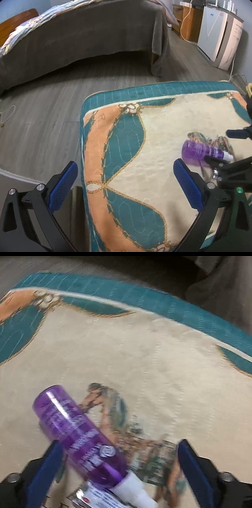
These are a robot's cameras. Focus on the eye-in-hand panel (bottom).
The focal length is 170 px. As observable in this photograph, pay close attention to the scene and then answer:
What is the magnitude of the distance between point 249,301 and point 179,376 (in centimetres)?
85.5

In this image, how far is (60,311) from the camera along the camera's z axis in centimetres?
18.6

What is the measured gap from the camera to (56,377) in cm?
16.0

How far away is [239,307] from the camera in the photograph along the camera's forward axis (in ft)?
1.977

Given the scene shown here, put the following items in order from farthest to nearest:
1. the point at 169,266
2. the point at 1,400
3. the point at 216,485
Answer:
the point at 169,266 → the point at 1,400 → the point at 216,485

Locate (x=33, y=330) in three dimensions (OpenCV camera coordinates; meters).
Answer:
(-0.108, -0.063, 0.177)

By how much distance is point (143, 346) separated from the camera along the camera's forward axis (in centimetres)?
17.6

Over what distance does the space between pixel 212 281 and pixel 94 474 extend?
0.619 meters

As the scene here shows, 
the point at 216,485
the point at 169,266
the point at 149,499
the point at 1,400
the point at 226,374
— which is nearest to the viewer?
the point at 216,485

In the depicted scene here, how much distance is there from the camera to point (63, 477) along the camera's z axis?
0.125m

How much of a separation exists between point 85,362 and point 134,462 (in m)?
0.105

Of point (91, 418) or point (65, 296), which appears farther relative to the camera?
point (65, 296)

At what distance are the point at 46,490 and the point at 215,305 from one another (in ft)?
2.422

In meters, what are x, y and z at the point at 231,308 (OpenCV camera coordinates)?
(0.448, -0.326, 0.588)

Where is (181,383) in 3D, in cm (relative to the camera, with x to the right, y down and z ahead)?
(5.5, 0.1, 16.5)

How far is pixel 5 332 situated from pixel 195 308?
0.802 feet

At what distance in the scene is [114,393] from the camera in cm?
15.8

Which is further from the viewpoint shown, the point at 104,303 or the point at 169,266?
the point at 169,266

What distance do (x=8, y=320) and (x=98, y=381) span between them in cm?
15.5

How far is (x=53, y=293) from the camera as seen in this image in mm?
194

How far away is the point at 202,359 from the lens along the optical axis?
0.175 metres

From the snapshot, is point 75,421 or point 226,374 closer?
point 75,421

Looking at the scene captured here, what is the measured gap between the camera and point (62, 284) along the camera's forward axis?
200 mm
